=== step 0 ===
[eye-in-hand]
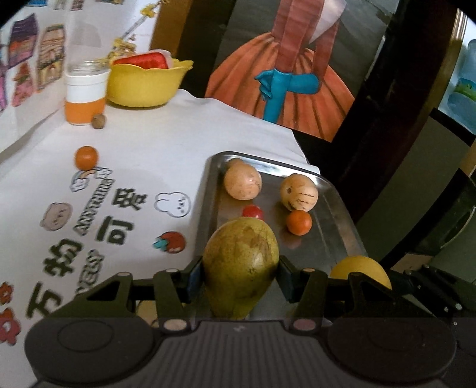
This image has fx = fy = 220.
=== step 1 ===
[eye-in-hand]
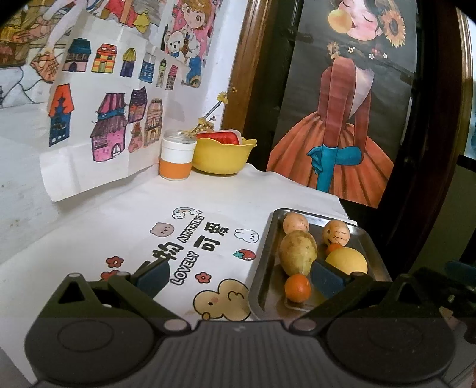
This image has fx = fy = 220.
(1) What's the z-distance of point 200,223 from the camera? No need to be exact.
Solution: Approx. 352mm
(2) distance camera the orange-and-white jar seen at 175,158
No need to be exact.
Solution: Approx. 476mm
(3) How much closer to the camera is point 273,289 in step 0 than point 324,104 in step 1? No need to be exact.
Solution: 617mm
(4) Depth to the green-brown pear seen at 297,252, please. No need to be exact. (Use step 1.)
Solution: Approx. 262mm
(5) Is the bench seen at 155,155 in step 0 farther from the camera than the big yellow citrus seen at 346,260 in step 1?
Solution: Yep
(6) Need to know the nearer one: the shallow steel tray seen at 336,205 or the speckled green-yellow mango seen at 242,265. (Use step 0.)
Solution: The speckled green-yellow mango
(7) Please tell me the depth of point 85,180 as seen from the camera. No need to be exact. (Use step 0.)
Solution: Approx. 212mm
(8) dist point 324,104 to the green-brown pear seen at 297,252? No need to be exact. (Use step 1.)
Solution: Approx. 789mm
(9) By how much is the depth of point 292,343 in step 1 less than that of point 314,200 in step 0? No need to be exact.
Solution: 211mm
